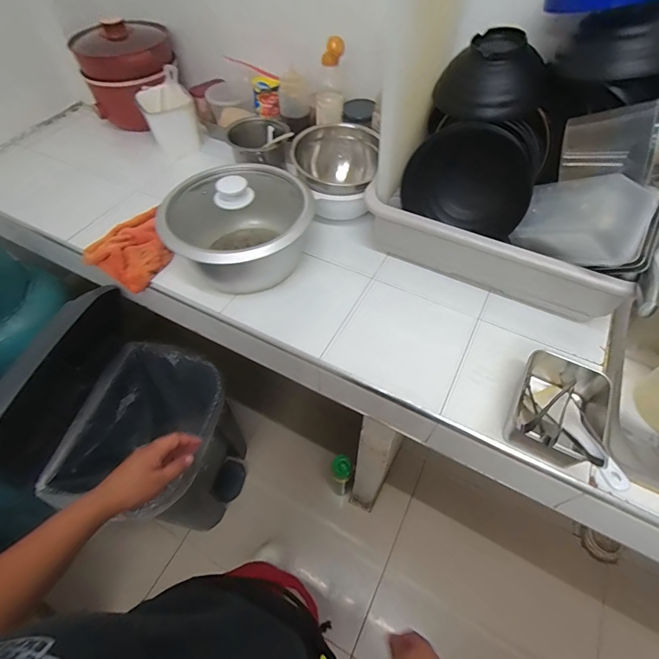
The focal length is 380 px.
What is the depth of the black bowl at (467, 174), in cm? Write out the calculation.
Edges: (409, 158), (531, 198)
Physical size ≈ 20.3 cm
Size in pixels = √((531 - 409)² + (198 - 158)²) = 128 px
Depth = focal length × physical size / size in pixels = 380 × 20.3 / 128 = 60.3 cm
